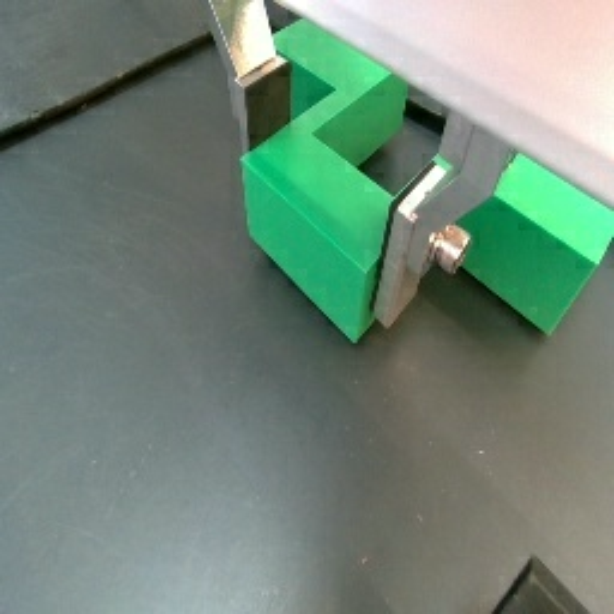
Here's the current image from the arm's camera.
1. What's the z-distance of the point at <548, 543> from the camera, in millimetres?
110
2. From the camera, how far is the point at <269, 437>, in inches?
5.0
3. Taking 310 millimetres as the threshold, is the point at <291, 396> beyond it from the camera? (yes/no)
no
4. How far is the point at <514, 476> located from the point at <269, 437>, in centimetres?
8.0
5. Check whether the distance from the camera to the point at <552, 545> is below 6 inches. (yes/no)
yes
